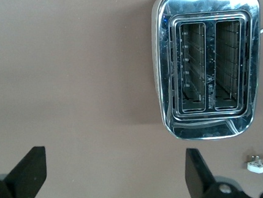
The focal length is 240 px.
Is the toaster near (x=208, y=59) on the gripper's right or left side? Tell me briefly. With respect to the fingers, the toaster near (x=208, y=59) is located on the right.
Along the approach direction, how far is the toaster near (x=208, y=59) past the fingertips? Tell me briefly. Along the tool axis, the toaster near (x=208, y=59) sits beyond the tool tip by 20.0 centimeters.
